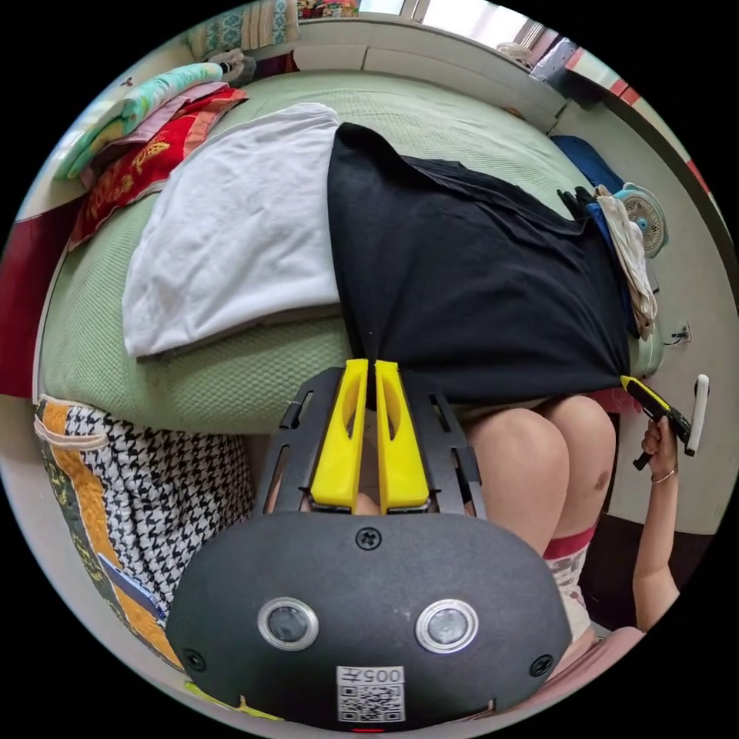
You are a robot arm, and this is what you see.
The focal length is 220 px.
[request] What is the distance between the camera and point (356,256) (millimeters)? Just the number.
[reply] 184
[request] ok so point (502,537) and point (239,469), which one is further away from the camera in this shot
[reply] point (239,469)
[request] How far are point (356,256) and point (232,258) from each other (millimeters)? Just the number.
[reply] 119
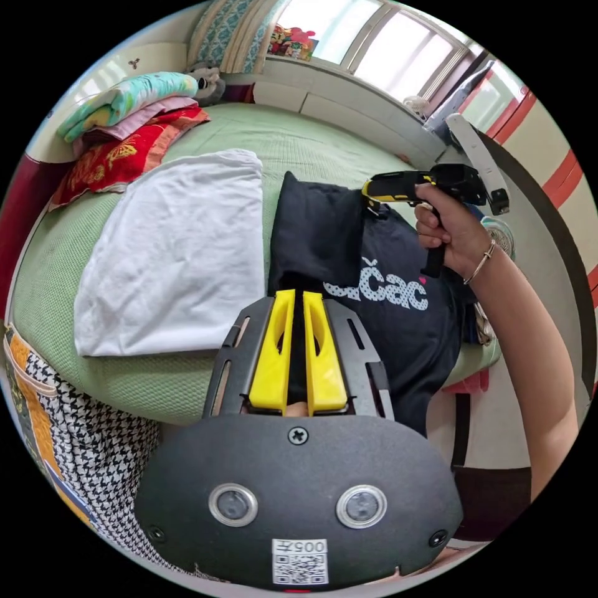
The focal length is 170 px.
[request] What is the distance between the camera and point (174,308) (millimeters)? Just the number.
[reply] 176
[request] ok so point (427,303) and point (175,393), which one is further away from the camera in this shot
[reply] point (427,303)
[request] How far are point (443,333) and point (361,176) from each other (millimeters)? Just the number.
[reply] 553
